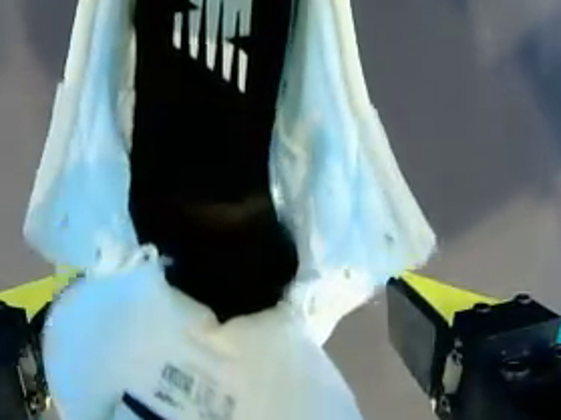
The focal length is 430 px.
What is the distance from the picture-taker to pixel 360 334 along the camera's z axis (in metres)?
0.269

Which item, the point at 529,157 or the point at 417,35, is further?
the point at 529,157

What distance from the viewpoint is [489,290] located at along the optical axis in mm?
269

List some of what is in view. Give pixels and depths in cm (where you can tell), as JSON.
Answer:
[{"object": "black insole", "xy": [206, 91], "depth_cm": 15.1}, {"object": "shoe", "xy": [377, 212]}, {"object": "folded-back tongue", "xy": [206, 412]}]

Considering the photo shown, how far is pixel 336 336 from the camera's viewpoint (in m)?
0.268

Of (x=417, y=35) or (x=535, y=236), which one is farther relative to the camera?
(x=535, y=236)

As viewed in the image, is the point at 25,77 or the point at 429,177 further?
the point at 429,177

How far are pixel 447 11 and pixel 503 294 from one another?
0.198m

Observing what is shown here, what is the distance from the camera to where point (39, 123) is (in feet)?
0.622

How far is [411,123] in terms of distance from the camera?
0.688 ft

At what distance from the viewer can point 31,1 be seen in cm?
16.2

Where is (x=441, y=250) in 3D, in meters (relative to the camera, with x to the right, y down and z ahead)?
(0.097, 0.028, 0.247)

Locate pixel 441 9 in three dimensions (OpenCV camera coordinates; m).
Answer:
(0.083, -0.096, 0.186)

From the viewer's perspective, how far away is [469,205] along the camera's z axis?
23.6 cm

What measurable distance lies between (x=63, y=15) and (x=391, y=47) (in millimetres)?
161

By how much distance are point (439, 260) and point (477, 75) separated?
0.367ft

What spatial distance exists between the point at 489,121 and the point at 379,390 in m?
0.207

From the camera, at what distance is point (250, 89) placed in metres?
0.151
